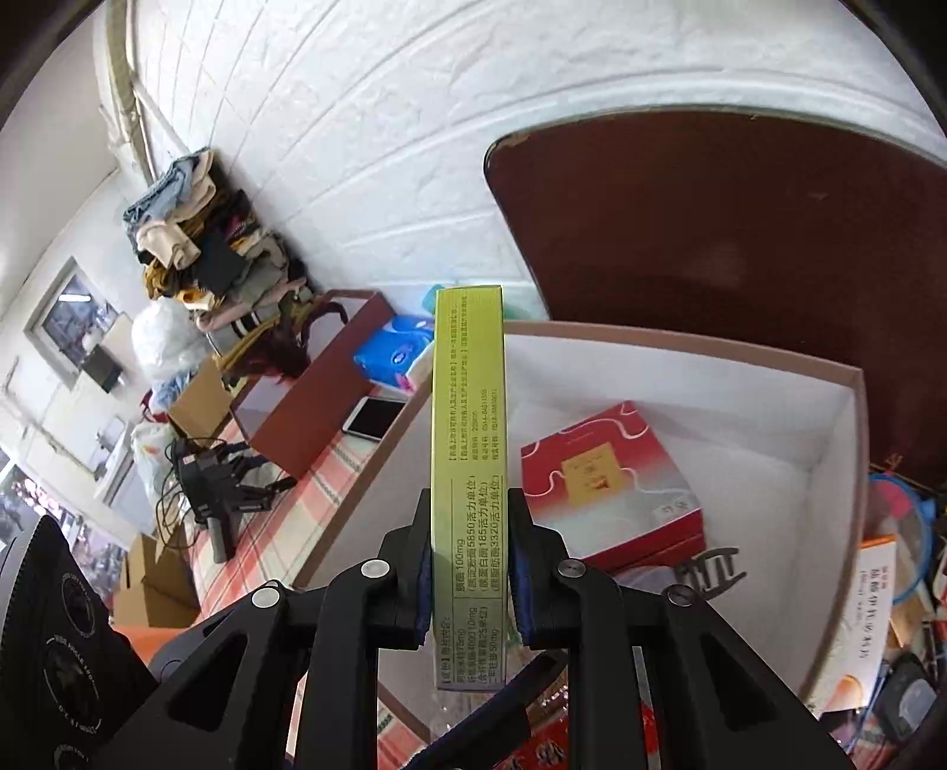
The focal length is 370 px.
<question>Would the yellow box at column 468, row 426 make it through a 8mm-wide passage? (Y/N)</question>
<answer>N</answer>
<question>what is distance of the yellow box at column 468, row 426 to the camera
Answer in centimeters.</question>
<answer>It's 10.2cm away.</answer>
